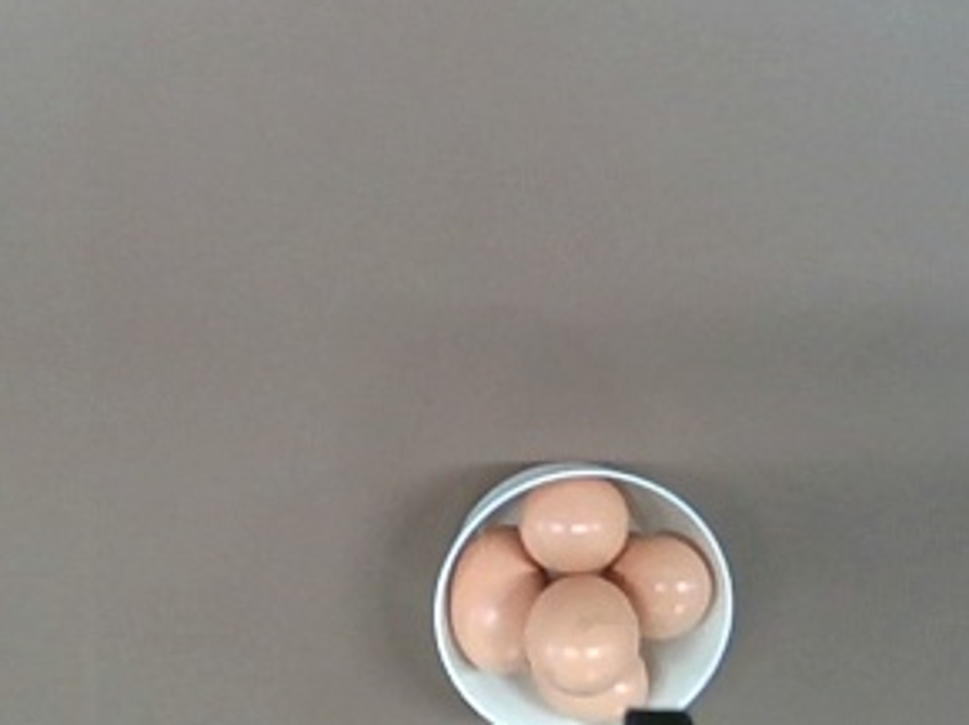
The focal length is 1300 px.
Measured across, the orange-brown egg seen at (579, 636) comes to 4.1 centimeters.
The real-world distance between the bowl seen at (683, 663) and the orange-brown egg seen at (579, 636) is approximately 6.1 centimeters.
